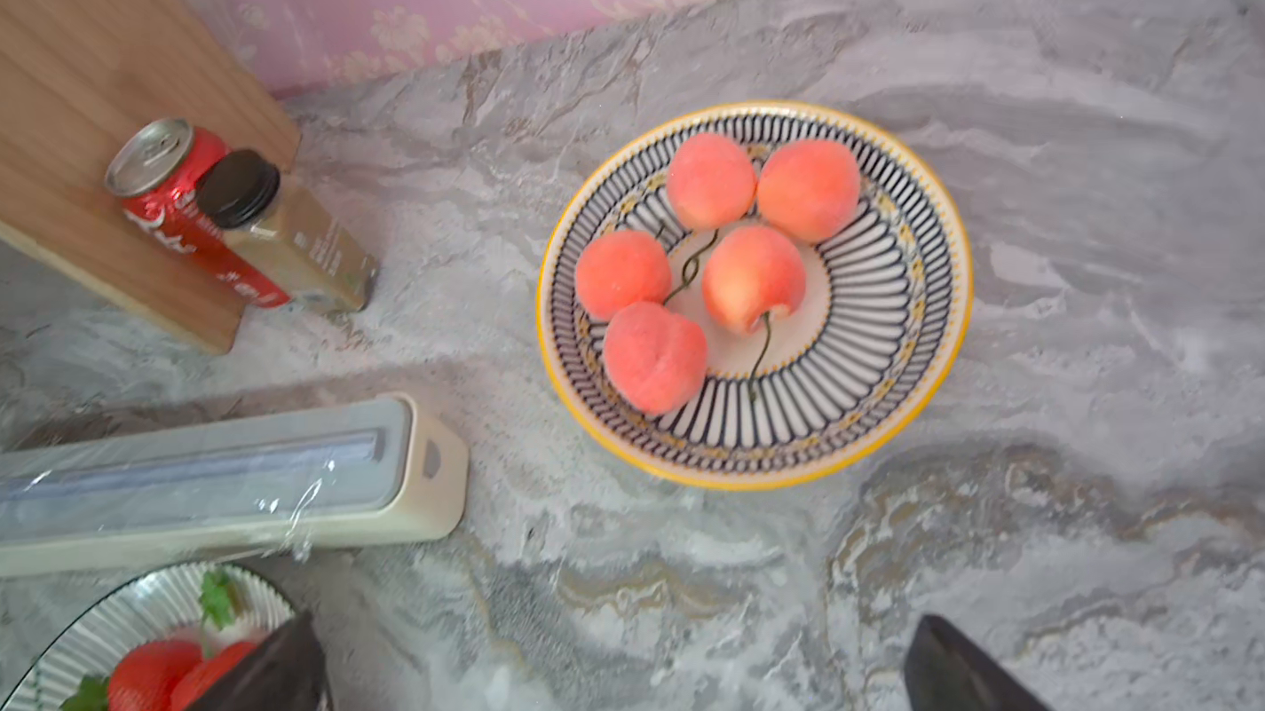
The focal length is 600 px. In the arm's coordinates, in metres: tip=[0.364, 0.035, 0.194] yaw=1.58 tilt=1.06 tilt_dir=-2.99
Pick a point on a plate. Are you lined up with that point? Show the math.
Plate: pixel (862, 353)
Spot straight below the gripper: (724, 702)
Error right in the image ≈ 0.082 m
Error up in the image ≈ 0.135 m
Image right, in the arm's axes = (cos(yaw), sin(yaw)) = (cos(1.58), sin(1.58)) = (-0.009, 1.000)
Image up, in the arm's axes = (-sin(yaw), cos(yaw)) = (-1.000, -0.009)
Move = error right * image right + error up * image up = 0.082 * (-0.009, 1.000) + 0.135 * (-1.000, -0.009) = (-0.136, 0.081) m
New position = tip + move = (0.364, 0.035) + (-0.136, 0.081) = (0.228, 0.116) m
Distance to move = sqrt((-0.136)^2 + 0.081^2) = 0.158 m
Lined up (within 0.02 m)? 0.158 >= 0.02, so no
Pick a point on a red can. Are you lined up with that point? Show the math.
Red can: pixel (157, 169)
Spot straight below the gripper: (724, 702)
Error right in the image ≈ -0.274 m
Error up in the image ≈ 0.232 m
Image right, in the arm's axes = (cos(yaw), sin(yaw)) = (cos(1.58), sin(1.58)) = (-0.009, 1.000)
Image up, in the arm's axes = (-sin(yaw), cos(yaw)) = (-1.000, -0.009)
Move = error right * image right + error up * image up = -0.274 * (-0.009, 1.000) + 0.232 * (-1.000, -0.009) = (-0.230, -0.276) m
New position = tip + move = (0.364, 0.035) + (-0.230, -0.276) = (0.134, -0.241) m
Distance to move = sqrt((-0.230)^2 + (-0.276)^2) = 0.359 m
Lined up (within 0.02 m)? 0.359 >= 0.02, so no
